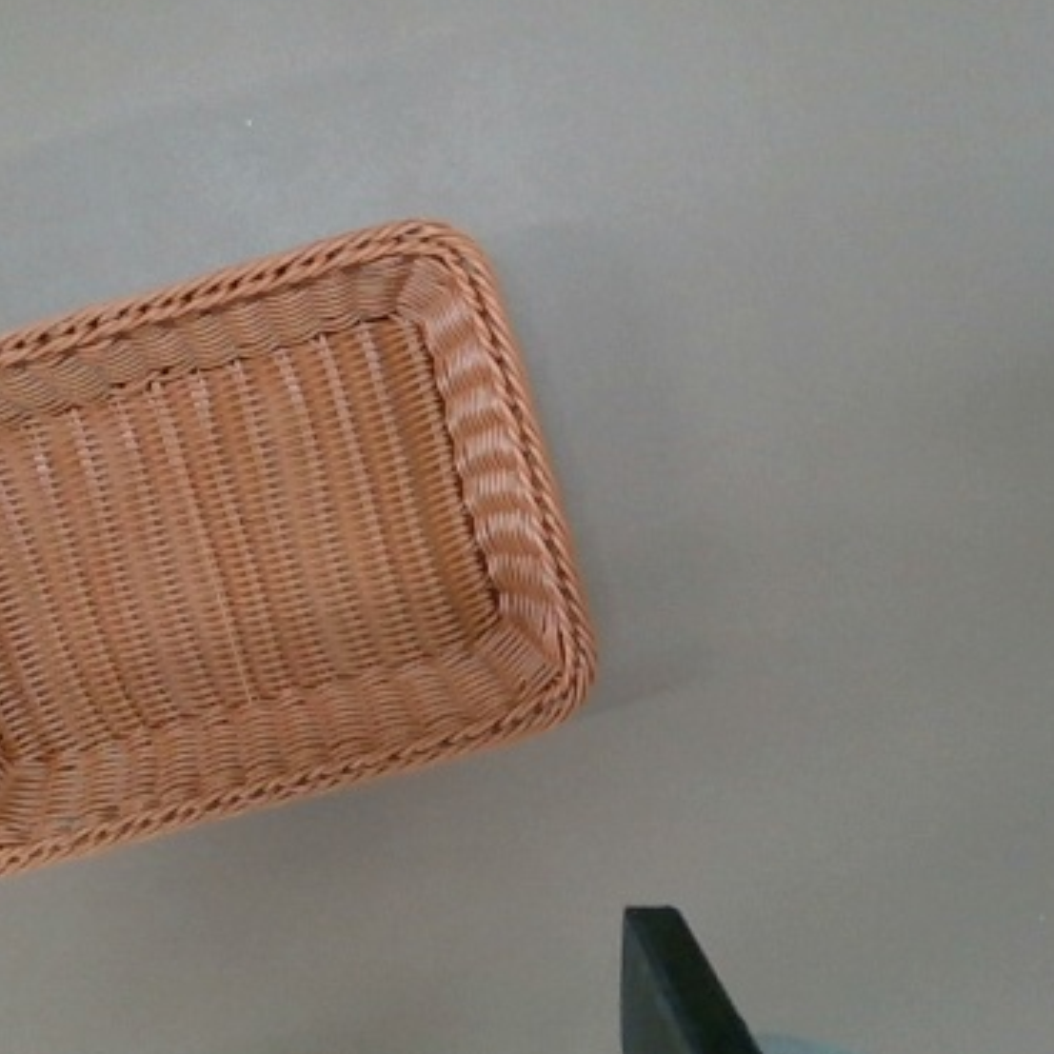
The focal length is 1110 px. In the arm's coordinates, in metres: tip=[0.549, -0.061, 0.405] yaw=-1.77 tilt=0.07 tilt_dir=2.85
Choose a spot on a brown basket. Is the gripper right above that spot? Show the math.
Brown basket: pixel (209, 546)
Going straight down, the gripper lands at: (353, 515)
Gap right in the picture ≈ -0.073 m
Gap up in the picture ≈ -0.015 m
Picture right, in the arm's axes = (cos(yaw), sin(yaw)) = (cos(-1.77), sin(-1.77)) = (-0.198, -0.980)
Picture up, in the arm's axes = (-sin(yaw), cos(yaw)) = (0.980, -0.198)
Move = gap right × picture right + gap up × picture up = -0.073 × (-0.198, -0.980) + (-0.015) × (0.980, -0.198) = (0.000, 0.075) m
Target = tip + move = (0.549, -0.061) + (0.000, 0.075) = (0.549, 0.014) m
Length of the move = √(0.000² + 0.075²) = 0.075 m
Lined up (within 0.02 m)? 0.075 ≥ 0.02, so no
